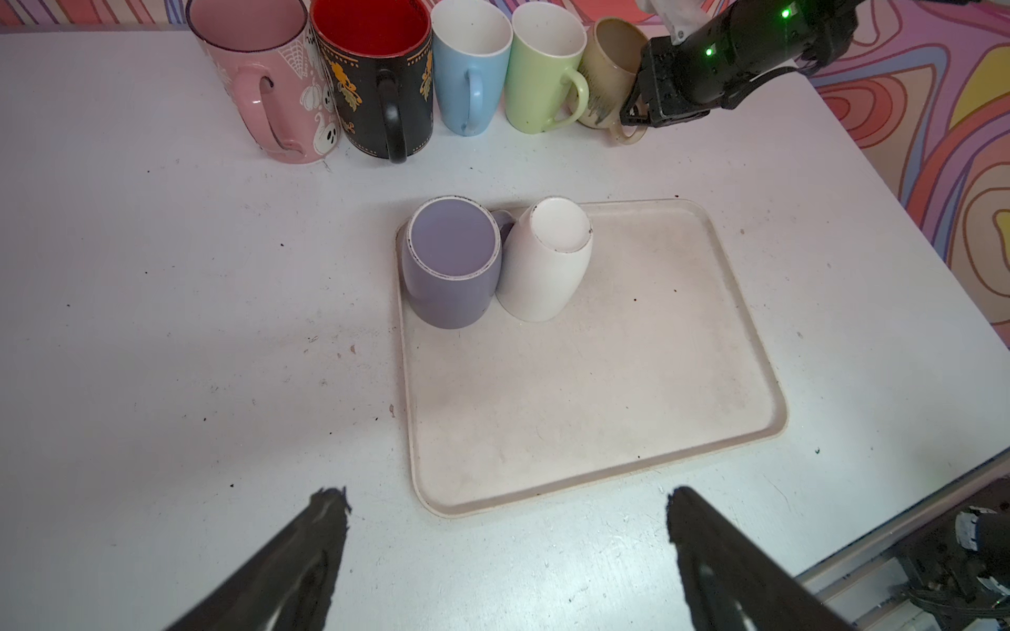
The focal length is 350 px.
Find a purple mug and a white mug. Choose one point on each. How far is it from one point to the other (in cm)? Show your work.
Purple mug: at (450, 242), depth ≈ 27.9 cm
White mug: at (548, 244), depth ≈ 27.4 cm
Difference across the image ≈ 7.7 cm
Depth difference = 27.9 - 27.4 = 0.5 cm
Straight-line distance = √(difference across the image² + depth difference²) = √(7.7² + 0.5²) = 7.7 cm
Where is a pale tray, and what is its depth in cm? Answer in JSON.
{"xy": [636, 384], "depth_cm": 35.6}
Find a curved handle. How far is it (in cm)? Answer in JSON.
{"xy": [475, 80], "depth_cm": 33.6}
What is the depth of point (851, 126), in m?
0.630
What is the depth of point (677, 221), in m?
0.443
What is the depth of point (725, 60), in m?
0.287
